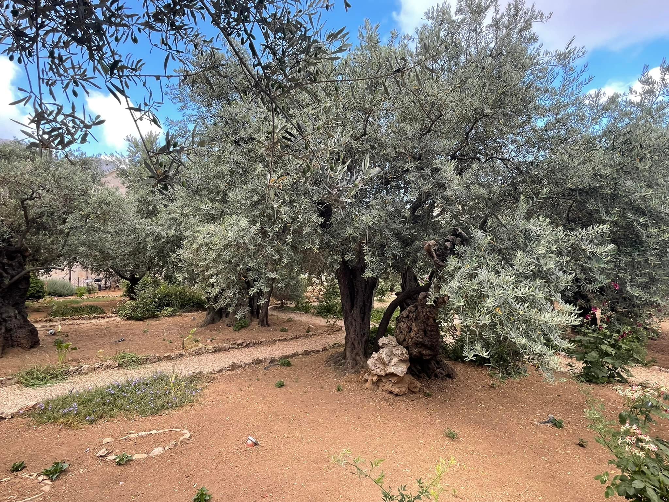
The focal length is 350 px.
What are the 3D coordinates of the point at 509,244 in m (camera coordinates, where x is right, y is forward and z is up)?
(2.23, 4.42, 0.08)

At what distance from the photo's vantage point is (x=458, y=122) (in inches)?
210

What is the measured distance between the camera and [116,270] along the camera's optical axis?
48.1 ft

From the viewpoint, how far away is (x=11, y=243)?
8.49 meters

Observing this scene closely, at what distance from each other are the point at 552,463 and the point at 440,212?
3.60 m

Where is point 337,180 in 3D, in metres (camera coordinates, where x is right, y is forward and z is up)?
(0.02, 2.58, 0.53)

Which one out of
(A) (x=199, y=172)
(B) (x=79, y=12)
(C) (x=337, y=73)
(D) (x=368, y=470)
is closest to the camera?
(B) (x=79, y=12)

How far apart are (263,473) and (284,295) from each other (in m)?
12.0

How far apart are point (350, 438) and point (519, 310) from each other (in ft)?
8.78

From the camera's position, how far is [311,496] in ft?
11.0

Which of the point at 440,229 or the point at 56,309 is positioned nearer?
the point at 440,229

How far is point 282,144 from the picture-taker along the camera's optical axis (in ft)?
11.6

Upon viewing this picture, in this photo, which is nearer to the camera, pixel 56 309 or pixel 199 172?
pixel 199 172

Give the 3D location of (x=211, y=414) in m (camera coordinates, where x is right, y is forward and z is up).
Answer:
(-1.88, 5.29, -2.49)

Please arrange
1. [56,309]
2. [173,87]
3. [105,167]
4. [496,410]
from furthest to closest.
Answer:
[105,167] → [56,309] → [173,87] → [496,410]

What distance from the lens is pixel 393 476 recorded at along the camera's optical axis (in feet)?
12.0

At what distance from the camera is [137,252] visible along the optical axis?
11.8m

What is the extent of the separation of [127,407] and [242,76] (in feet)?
22.7

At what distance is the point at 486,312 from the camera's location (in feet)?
12.3

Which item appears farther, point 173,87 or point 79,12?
point 173,87

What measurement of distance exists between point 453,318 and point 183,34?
14.5ft

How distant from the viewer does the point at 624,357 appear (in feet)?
21.8

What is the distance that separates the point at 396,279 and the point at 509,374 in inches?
139
